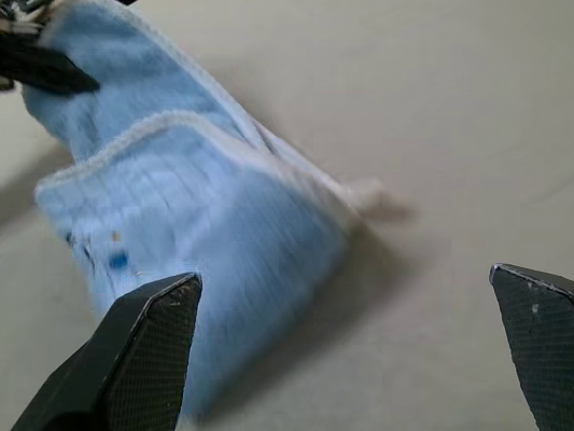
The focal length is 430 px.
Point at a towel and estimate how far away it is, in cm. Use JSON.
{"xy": [195, 216], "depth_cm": 20.2}
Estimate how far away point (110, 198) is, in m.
0.24
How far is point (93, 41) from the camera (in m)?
0.29
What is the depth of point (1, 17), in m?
0.28
